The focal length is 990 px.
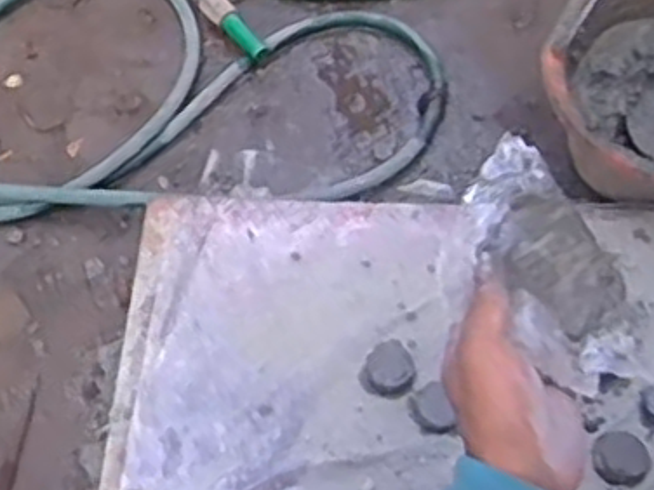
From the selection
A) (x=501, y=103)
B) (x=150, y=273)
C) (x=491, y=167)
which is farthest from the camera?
(x=501, y=103)

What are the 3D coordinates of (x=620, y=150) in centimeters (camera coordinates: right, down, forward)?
(26.6, -8.6, 91.5)

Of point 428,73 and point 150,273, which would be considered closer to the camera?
point 150,273

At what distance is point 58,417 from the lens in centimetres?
98.4

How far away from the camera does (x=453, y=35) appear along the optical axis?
1.177 m

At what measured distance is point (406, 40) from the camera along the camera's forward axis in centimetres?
118.3

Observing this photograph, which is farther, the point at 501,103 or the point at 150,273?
the point at 501,103

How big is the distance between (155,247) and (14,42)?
15.84 inches

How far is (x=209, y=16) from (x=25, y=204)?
32.4 cm

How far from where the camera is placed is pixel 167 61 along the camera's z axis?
3.905 ft

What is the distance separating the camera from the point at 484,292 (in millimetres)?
518

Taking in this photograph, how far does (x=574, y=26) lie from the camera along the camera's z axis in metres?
0.988

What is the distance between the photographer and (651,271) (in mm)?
943

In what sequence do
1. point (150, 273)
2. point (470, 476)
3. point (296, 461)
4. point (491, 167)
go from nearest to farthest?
point (470, 476) → point (491, 167) → point (296, 461) → point (150, 273)

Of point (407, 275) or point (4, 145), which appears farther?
point (4, 145)

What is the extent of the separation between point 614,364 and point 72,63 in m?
0.866

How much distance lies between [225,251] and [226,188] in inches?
5.32

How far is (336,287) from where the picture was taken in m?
0.959

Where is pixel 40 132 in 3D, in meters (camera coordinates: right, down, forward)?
(-0.336, -0.132, 1.159)

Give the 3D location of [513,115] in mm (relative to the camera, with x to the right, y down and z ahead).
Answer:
(209, -145, 1122)

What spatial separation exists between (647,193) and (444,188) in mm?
220

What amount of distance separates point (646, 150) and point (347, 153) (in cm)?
33.0

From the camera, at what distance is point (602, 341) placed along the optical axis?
54.3cm
